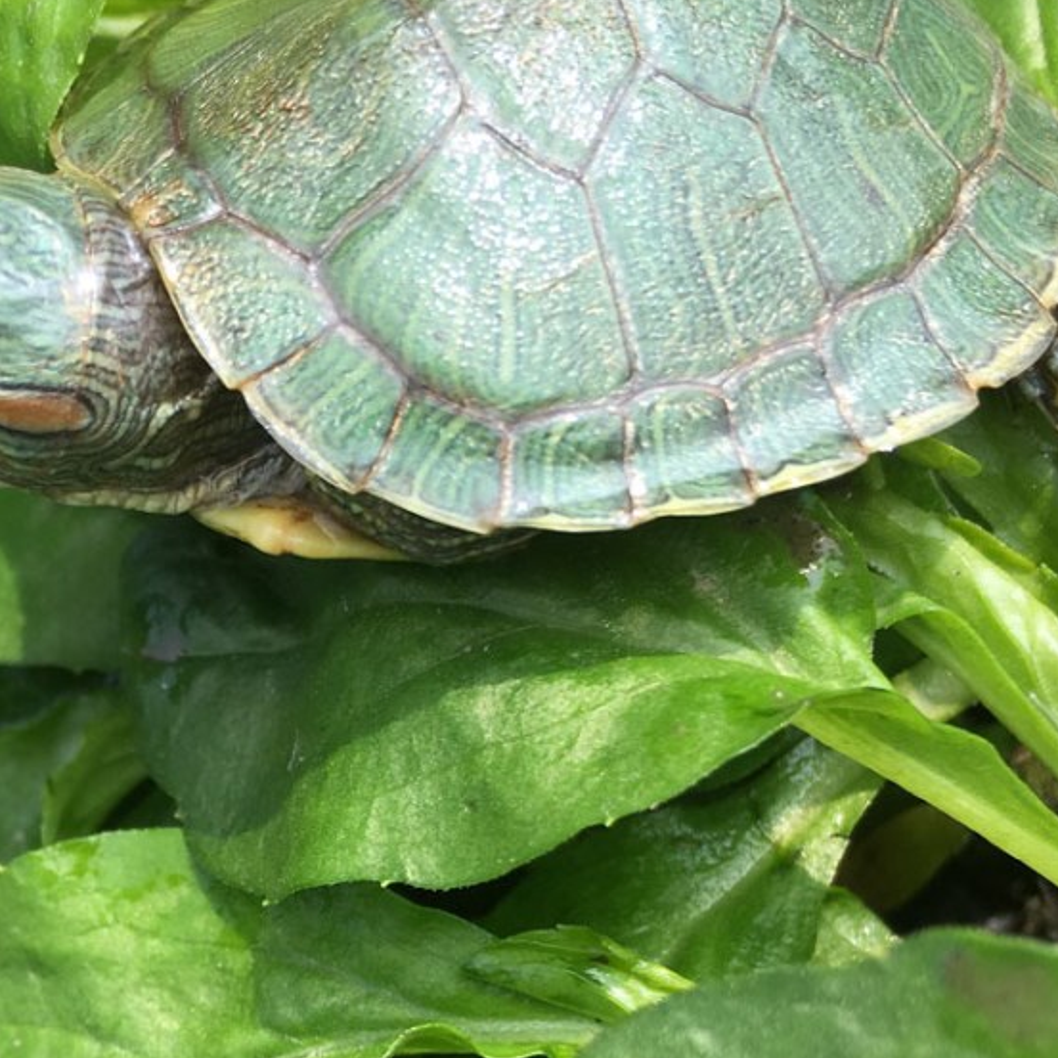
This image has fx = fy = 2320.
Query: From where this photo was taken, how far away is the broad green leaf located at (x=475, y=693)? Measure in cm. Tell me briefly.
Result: The camera is separated from the broad green leaf located at (x=475, y=693) by 12 centimetres.
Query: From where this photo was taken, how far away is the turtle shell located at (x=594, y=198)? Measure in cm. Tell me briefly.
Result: The camera is separated from the turtle shell located at (x=594, y=198) by 12 centimetres.
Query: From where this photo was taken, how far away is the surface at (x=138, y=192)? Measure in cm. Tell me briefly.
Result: The camera is separated from the surface at (x=138, y=192) by 12 centimetres.
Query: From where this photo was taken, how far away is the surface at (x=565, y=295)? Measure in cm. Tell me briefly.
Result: The camera is separated from the surface at (x=565, y=295) by 12 centimetres.
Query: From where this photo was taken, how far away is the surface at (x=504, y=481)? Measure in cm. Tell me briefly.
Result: The camera is separated from the surface at (x=504, y=481) by 12 centimetres.
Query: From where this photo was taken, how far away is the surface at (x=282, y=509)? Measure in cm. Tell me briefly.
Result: The camera is separated from the surface at (x=282, y=509) by 13 centimetres.
